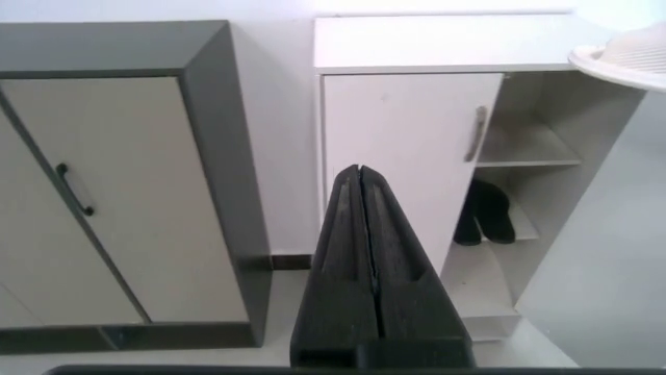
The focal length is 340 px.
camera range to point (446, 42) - 50.7 cm.
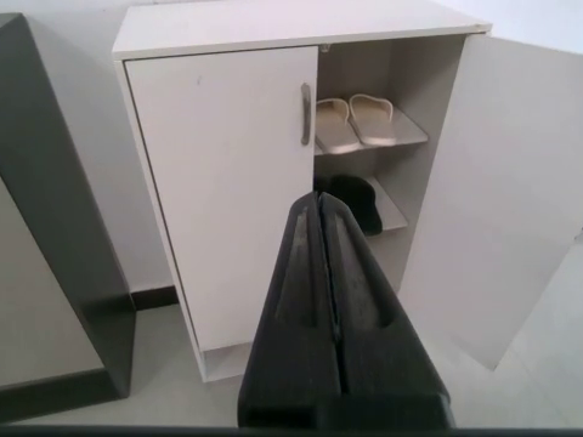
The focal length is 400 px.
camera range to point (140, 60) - 46.0 cm.
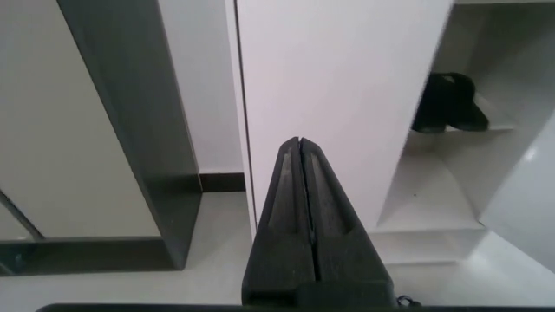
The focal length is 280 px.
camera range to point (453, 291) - 59.9 cm.
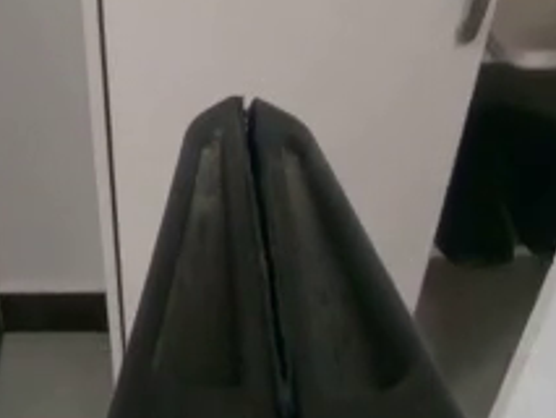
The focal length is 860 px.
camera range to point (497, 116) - 85.0 cm.
